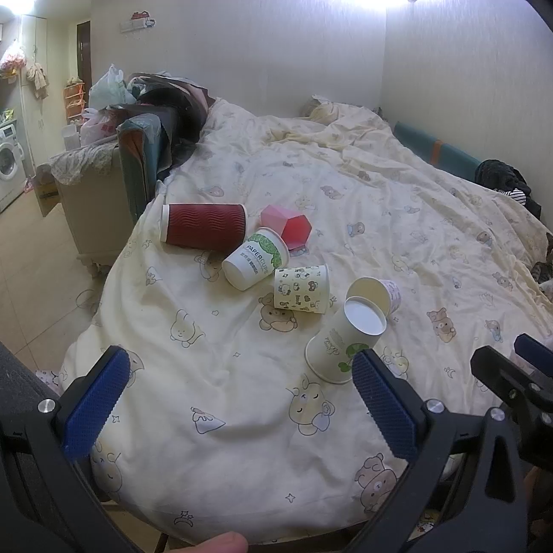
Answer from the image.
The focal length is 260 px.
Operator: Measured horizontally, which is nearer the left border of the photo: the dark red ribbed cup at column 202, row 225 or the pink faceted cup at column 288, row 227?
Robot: the dark red ribbed cup
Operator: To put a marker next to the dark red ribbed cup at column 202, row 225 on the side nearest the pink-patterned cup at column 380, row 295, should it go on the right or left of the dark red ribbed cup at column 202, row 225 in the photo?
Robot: right
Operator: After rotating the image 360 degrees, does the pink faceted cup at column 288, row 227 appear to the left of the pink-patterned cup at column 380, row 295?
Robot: yes
